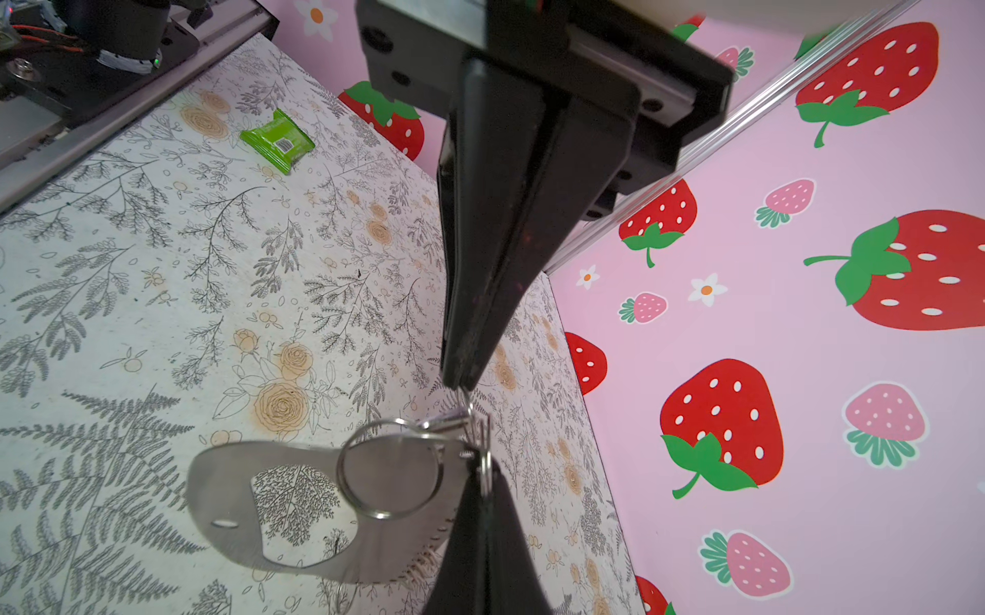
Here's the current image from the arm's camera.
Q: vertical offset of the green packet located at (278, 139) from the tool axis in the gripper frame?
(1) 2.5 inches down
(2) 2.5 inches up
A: (2) 2.5 inches up
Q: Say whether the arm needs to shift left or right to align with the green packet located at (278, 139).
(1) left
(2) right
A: (1) left
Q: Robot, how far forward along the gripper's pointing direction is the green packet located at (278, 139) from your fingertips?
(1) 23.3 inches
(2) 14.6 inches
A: (2) 14.6 inches
